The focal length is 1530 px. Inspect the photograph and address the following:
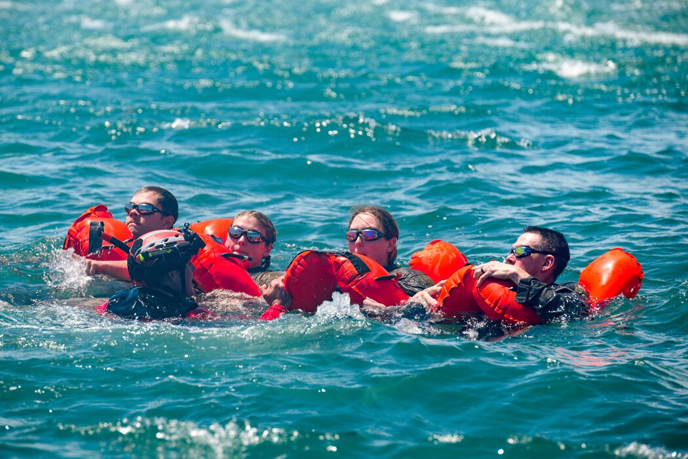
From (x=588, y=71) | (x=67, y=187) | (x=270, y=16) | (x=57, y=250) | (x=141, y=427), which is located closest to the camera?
(x=141, y=427)

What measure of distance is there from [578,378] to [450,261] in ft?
15.7

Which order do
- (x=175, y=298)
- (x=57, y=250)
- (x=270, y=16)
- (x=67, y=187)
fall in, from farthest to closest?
(x=270, y=16), (x=67, y=187), (x=57, y=250), (x=175, y=298)

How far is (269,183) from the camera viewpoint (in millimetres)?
28906

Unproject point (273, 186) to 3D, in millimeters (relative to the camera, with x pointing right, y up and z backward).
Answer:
(-1320, 804, -28578)

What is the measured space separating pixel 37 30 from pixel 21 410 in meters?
52.2

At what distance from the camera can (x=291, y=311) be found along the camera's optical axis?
16.2 m

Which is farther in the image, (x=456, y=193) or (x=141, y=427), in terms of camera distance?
(x=456, y=193)

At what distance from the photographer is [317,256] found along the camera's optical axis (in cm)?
1578

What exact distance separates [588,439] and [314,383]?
2.65 metres

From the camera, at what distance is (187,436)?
1143cm

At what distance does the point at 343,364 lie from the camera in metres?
13.8

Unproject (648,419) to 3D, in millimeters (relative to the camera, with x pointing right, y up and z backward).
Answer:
(2377, -1487, -11914)

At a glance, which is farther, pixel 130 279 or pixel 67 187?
pixel 67 187

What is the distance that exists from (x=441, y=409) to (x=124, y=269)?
597 centimetres

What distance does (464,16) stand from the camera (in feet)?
226

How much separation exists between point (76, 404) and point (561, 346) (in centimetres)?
488

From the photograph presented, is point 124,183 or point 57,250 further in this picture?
point 124,183

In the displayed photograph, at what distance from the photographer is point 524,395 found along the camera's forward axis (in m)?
12.8

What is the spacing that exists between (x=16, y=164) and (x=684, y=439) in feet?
66.1

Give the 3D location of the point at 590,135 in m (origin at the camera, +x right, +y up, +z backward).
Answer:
(5.46, 2.08, -33.75)

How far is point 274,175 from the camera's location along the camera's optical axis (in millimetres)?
29641

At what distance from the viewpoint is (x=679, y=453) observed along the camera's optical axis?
11.0 m
